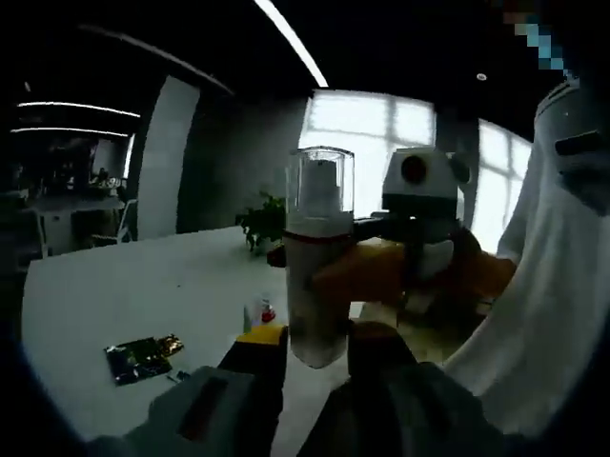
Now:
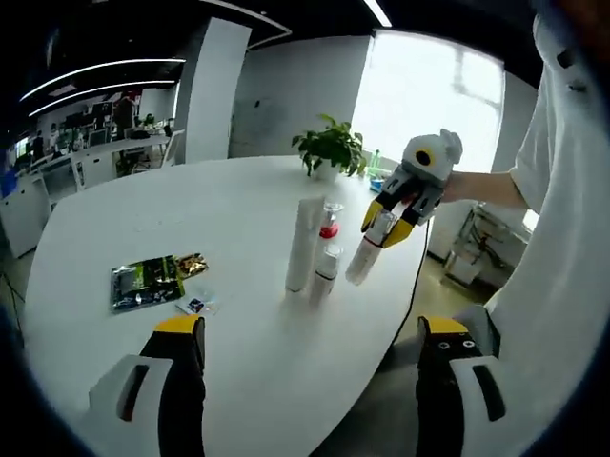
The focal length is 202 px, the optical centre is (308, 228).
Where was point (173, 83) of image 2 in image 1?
[126, 137]
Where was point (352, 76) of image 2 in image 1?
[290, 139]
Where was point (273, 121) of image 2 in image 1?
[217, 187]
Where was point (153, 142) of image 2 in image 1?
[108, 206]
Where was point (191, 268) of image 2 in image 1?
[170, 347]
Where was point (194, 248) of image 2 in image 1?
[168, 330]
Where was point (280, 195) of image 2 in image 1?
[229, 275]
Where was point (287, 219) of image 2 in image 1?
[237, 299]
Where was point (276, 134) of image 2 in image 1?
[221, 200]
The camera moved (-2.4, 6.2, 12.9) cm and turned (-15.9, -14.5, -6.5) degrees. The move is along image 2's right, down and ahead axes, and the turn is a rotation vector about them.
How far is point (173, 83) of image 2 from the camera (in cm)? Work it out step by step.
Match in image 1: (126, 137)
Lens distortion: too large to triangulate
Estimated depth ≈ 364.6 cm
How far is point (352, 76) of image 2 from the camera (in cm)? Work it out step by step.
Match in image 1: (290, 139)
Lens distortion: too large to triangulate
Estimated depth ≈ 202.2 cm
